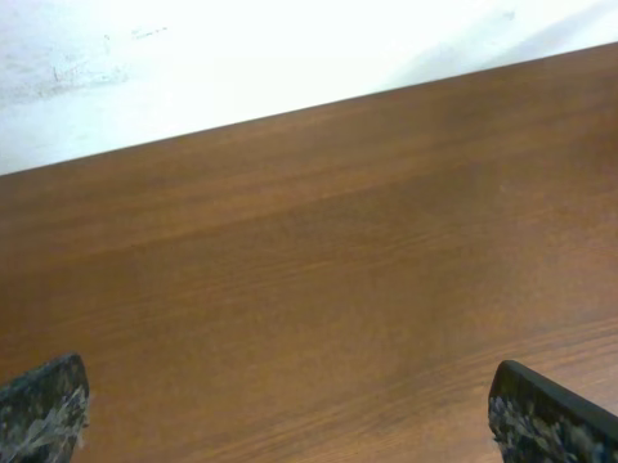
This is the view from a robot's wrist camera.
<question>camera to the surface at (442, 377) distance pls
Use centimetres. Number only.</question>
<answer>46.2</answer>
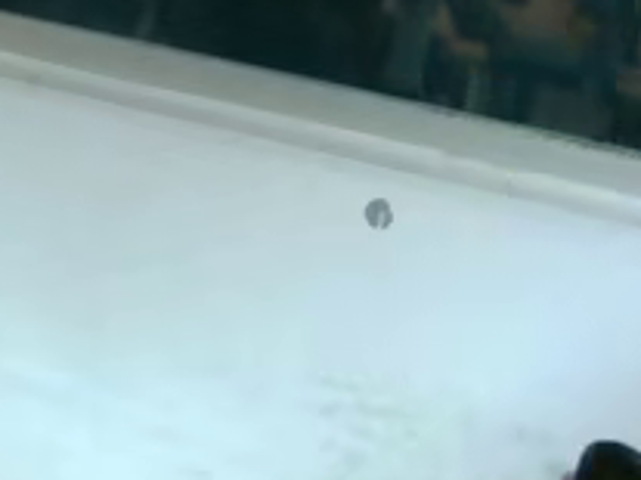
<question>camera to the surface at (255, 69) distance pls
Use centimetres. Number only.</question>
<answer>68.0</answer>
